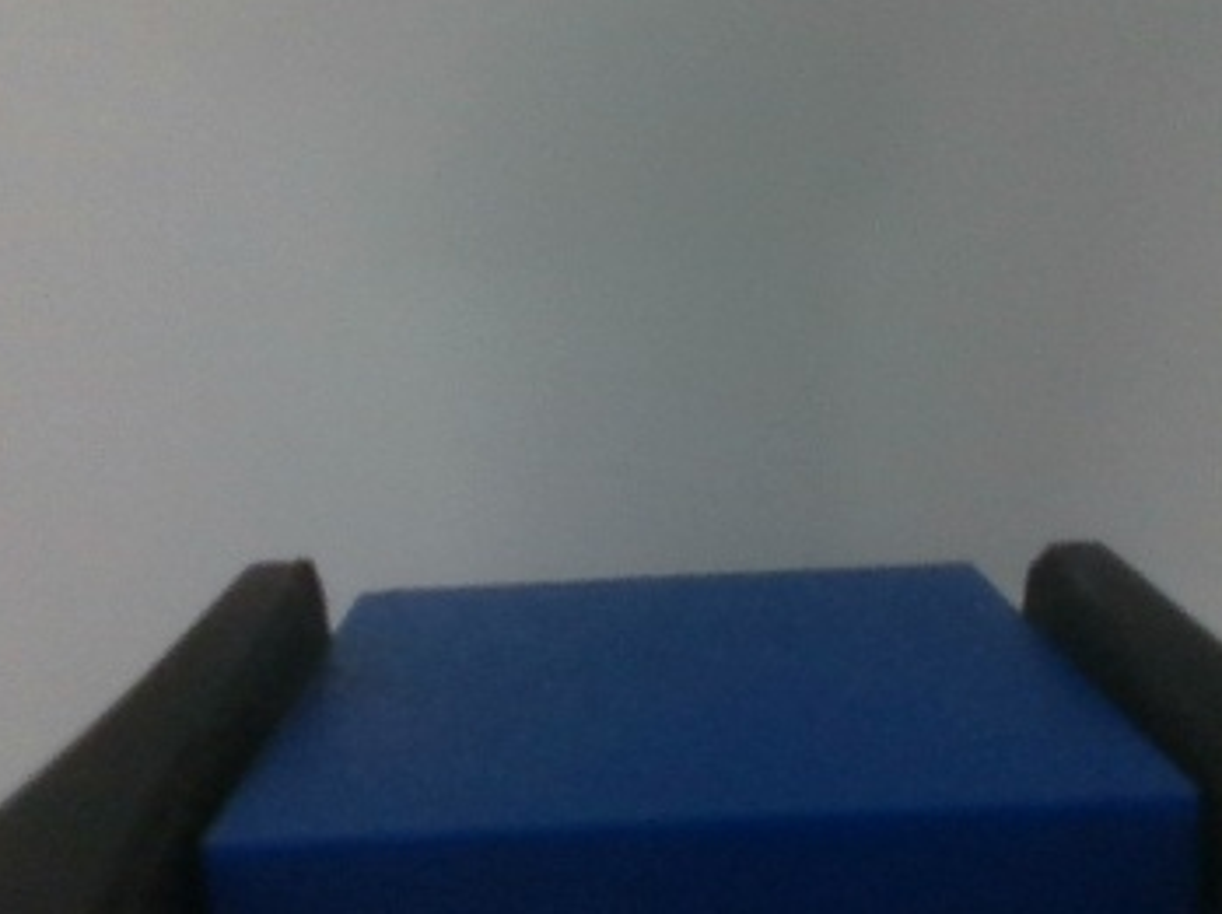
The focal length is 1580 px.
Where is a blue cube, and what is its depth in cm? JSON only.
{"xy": [758, 740], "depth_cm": 10.2}
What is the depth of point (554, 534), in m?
0.16
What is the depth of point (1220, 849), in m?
0.08
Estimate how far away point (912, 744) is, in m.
0.10
